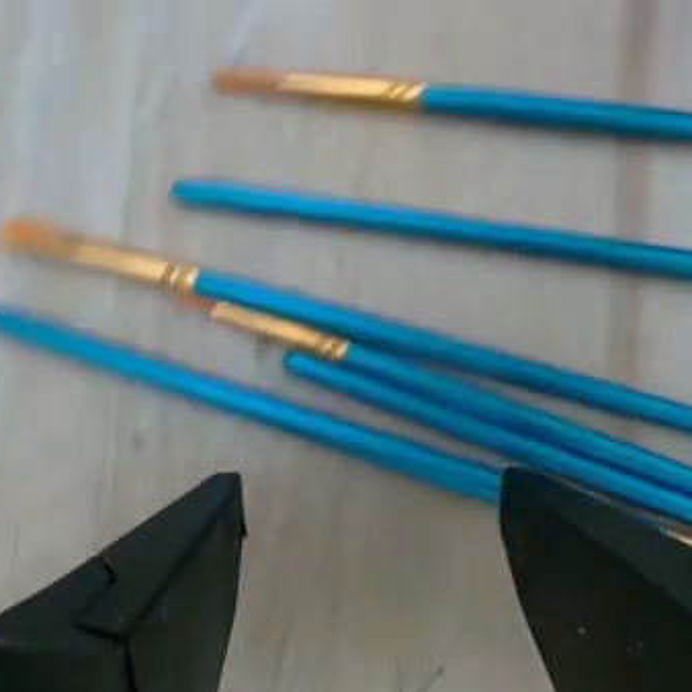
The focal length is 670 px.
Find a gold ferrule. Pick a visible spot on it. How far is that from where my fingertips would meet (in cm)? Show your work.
Where the fingertips would meet: pixel (366, 491), depth ≈ 11.0 cm
Gold ferrule: pixel (291, 334), depth ≈ 12.7 cm
Forward = object depth − fingertip depth = 12.7 − 11.0 = 1.7 cm
Right of the fingertips ≈ -1.3 cm
Down from the fingertips ≈ -2.7 cm
Straight-line distance = √(forward² + right² + down²) = √(1.7² + (-1.3)² + (-2.7)²) = 3.4 cm
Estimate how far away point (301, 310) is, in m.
0.13
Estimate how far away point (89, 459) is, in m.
0.13
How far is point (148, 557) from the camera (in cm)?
7.4
